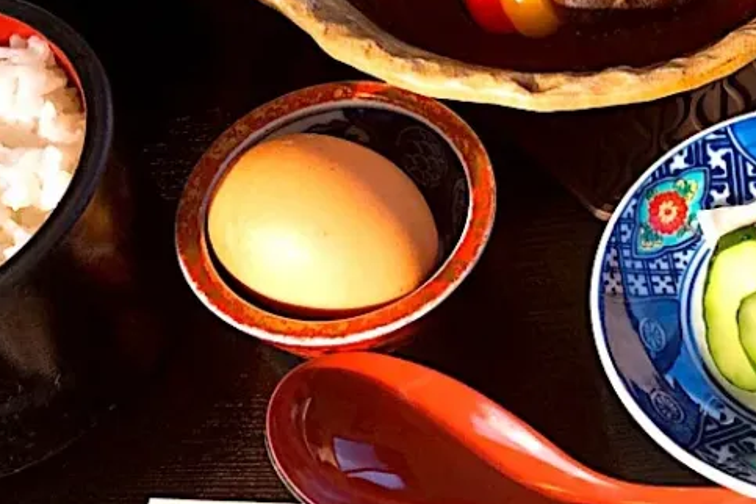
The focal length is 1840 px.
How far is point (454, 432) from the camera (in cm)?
43.8
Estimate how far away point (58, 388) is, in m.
0.437
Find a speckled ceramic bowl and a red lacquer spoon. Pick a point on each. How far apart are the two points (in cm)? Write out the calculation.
Speckled ceramic bowl: at (392, 138), depth ≈ 47.5 cm
Red lacquer spoon: at (531, 486), depth ≈ 43.0 cm
Difference across the image ≈ 8.8 cm
Depth difference = 47.5 - 43.0 = 4.5 cm
Straight-line distance = √(difference across the image² + depth difference²) = √(8.8² + 4.5²) = 9.9 cm
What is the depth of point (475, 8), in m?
0.486
